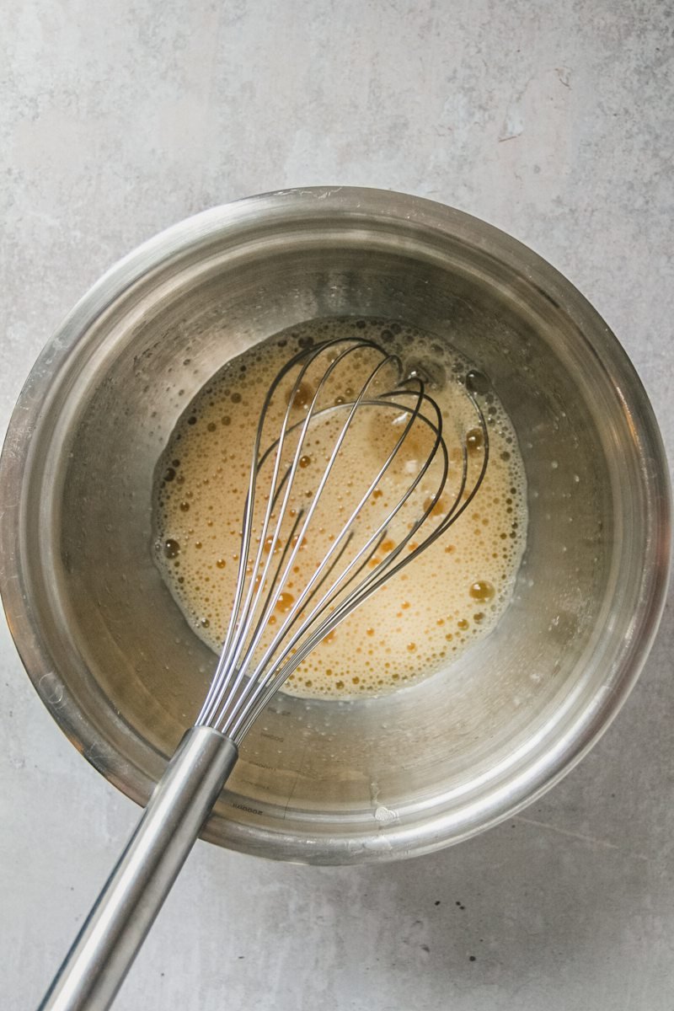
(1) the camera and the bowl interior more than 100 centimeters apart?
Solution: No
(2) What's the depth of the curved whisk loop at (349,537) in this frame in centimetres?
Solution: 53.6
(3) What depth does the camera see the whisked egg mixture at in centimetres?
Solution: 53.8
